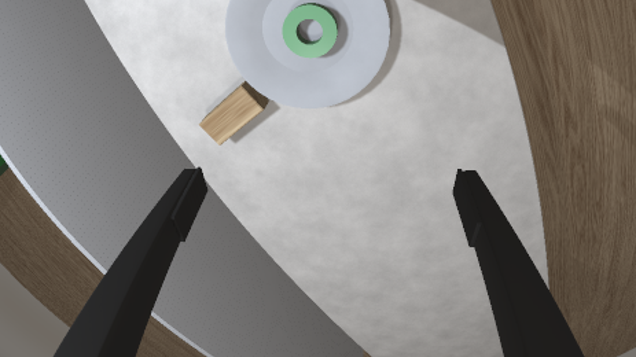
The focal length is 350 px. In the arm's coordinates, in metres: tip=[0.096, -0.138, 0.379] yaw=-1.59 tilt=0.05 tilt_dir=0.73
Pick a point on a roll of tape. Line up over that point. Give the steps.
Roll of tape: at (300, 41)
Where the gripper would land: (352, 20)
Gap right in the picture ≈ -0.063 m
Gap up in the picture ≈ -0.022 m
Picture right, in the arm's axes = (cos(yaw), sin(yaw)) = (cos(-1.59), sin(-1.59)) = (-0.019, -1.000)
Picture up, in the arm's axes = (-sin(yaw), cos(yaw)) = (1.000, -0.019)
Move = gap right × picture right + gap up × picture up = -0.063 × (-0.019, -1.000) + (-0.022) × (1.000, -0.019) = (-0.021, 0.063) m
Goal = tip + move = (0.096, -0.138) + (-0.021, 0.063) = (0.075, -0.075) m
Length of the move = √((-0.021)² + 0.063²) = 0.066 m
Lined up before moving (within 0.02 m)? 0.066 ≥ 0.02, so no
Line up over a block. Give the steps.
Block: at (234, 113)
Where the gripper would land: (352, 20)
Gap right in the picture ≈ -0.157 m
Gap up in the picture ≈ -0.114 m
Picture right, in the arm's axes = (cos(yaw), sin(yaw)) = (cos(-1.59), sin(-1.59)) = (-0.019, -1.000)
Picture up, in the arm's axes = (-sin(yaw), cos(yaw)) = (1.000, -0.019)
Move = gap right × picture right + gap up × picture up = -0.157 × (-0.019, -1.000) + (-0.114) × (1.000, -0.019) = (-0.111, 0.159) m
Goal = tip + move = (0.096, -0.138) + (-0.111, 0.159) = (-0.015, 0.021) m
Length of the move = √((-0.111)² + 0.159²) = 0.194 m
Lined up before moving (within 0.02 m)? 0.194 ≥ 0.02, so no
